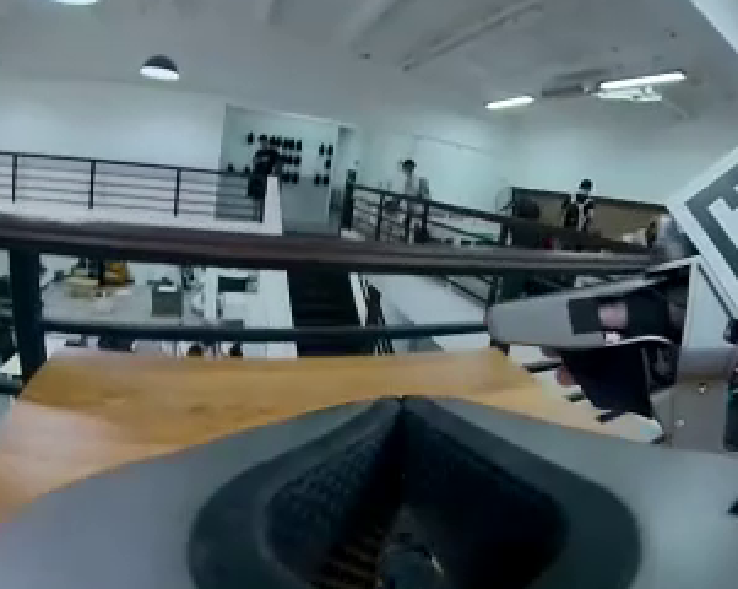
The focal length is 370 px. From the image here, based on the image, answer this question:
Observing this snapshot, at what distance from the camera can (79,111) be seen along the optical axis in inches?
190.81

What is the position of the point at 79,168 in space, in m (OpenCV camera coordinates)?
(-4.951, -1.930, 5.146)

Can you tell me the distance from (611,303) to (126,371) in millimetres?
755

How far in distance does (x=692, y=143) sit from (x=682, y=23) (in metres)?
4.51

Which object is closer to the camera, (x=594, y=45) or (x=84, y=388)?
(x=84, y=388)

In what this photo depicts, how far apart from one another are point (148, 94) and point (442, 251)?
6.70 m

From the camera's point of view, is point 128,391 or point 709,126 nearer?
point 128,391

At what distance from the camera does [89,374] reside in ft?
1.96

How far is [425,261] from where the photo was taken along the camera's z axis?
980mm

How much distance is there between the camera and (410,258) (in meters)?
0.96

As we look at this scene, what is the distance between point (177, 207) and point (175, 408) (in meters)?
6.54

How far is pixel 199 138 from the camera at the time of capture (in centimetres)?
591.3

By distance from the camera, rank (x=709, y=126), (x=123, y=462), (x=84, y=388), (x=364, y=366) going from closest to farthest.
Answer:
(x=123, y=462) < (x=84, y=388) < (x=364, y=366) < (x=709, y=126)

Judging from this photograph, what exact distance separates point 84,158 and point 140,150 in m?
0.97

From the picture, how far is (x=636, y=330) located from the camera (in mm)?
179

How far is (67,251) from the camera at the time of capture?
68.5cm

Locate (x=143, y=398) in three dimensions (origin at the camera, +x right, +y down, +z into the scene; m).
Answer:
(-0.379, 0.187, 0.583)

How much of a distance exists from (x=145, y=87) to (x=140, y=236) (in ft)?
21.37

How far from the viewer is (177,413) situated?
0.57 metres

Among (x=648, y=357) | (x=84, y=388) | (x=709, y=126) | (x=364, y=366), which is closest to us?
(x=648, y=357)

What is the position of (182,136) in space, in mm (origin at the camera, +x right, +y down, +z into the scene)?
(-3351, -2688, 5770)

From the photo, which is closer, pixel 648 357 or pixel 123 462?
pixel 648 357

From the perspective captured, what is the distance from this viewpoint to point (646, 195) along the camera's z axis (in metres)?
4.89
